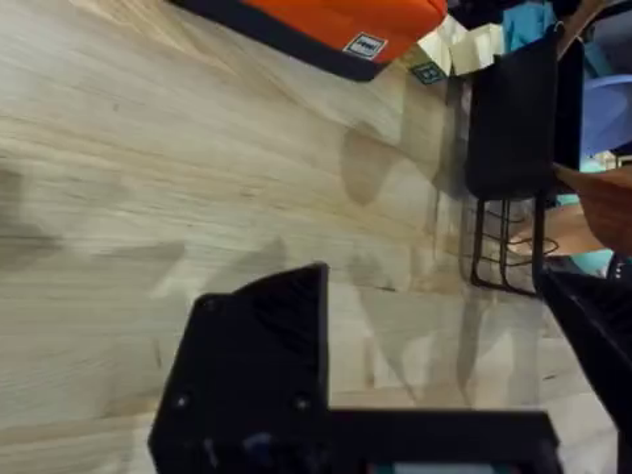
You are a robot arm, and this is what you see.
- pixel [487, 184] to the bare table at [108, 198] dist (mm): 352
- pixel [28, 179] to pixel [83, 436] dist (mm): 143
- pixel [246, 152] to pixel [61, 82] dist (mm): 124
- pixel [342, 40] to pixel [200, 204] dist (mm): 167
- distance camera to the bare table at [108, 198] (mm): 284
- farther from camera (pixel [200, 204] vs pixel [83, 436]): pixel [200, 204]
